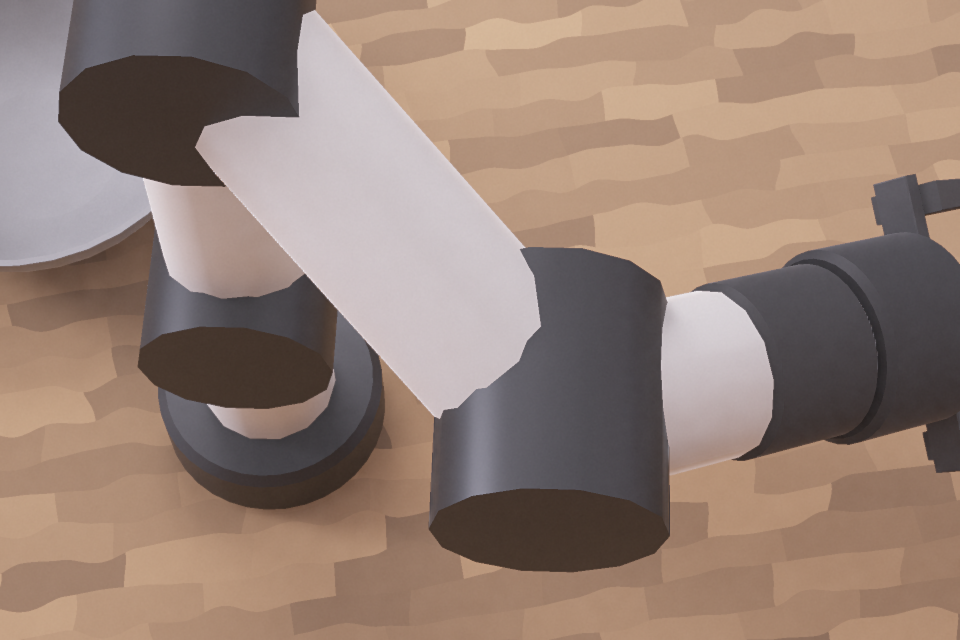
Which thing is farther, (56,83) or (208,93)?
(56,83)

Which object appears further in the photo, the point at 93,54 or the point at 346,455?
the point at 346,455

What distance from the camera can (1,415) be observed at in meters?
0.907

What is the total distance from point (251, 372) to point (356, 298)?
165 mm

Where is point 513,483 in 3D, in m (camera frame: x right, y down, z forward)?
(0.010, 0.050, 0.593)

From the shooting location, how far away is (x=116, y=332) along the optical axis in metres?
0.925

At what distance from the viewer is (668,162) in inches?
38.03

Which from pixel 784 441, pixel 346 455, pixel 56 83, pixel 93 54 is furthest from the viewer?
pixel 56 83

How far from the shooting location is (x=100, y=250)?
89.5cm

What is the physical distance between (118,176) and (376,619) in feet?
0.853

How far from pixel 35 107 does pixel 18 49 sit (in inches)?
1.27

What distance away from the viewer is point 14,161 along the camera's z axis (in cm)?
96.3

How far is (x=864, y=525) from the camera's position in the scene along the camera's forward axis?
881 millimetres

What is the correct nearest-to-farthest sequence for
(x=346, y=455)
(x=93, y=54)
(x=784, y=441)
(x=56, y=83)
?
(x=93, y=54)
(x=784, y=441)
(x=346, y=455)
(x=56, y=83)

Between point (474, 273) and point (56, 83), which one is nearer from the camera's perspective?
point (474, 273)

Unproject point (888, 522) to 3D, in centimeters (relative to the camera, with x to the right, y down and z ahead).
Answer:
(18.4, 9.1, 88.1)

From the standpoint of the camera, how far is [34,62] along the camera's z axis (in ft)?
3.232

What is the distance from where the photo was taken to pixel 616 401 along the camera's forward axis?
24.00 inches

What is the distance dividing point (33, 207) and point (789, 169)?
371 mm

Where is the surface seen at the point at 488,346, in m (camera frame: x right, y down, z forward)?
(0.003, 0.008, 0.611)

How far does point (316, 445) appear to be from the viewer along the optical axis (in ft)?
2.826

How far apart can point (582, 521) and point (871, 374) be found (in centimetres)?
12.7

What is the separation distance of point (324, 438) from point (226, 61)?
0.312 metres
